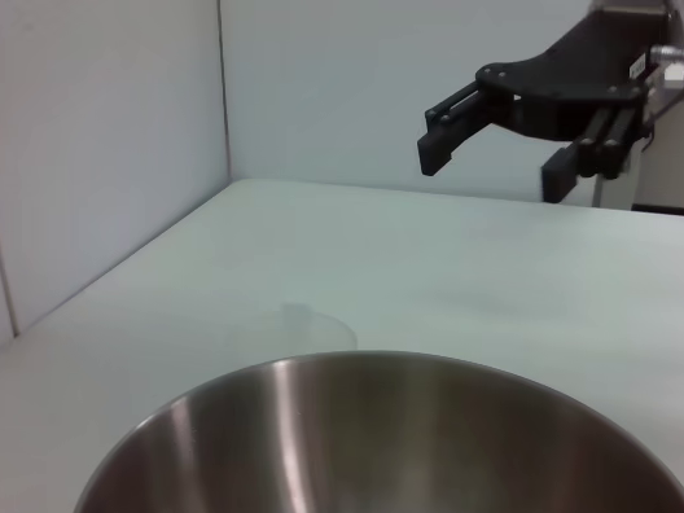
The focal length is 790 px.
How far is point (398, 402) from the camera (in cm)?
39.2
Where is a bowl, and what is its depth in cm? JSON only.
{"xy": [288, 459], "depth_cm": 38.6}
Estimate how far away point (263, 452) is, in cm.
38.0
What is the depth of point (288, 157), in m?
0.86
